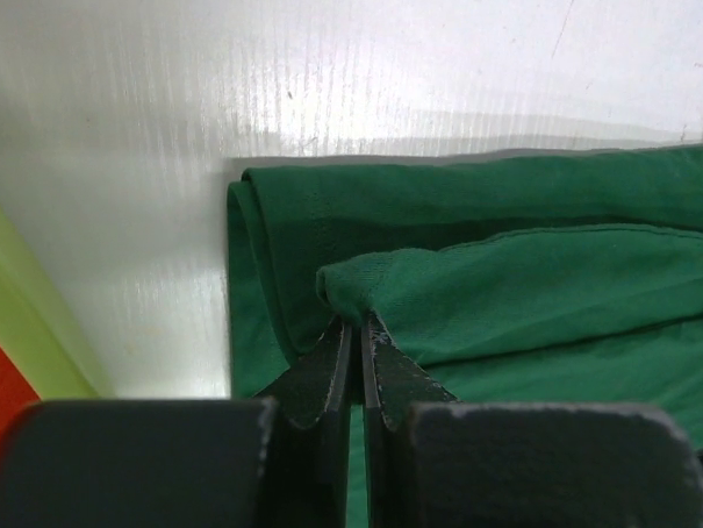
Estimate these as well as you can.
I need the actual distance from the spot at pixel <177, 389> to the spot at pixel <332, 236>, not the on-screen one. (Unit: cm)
9.0 centimeters
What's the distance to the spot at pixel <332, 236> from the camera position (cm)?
17.5 centimeters
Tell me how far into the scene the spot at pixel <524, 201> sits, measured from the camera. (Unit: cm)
20.3 centimeters
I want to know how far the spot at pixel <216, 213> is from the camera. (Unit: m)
0.169 meters
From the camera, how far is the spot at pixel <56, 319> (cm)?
15.9 centimeters
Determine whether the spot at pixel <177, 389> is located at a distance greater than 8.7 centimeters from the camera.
yes
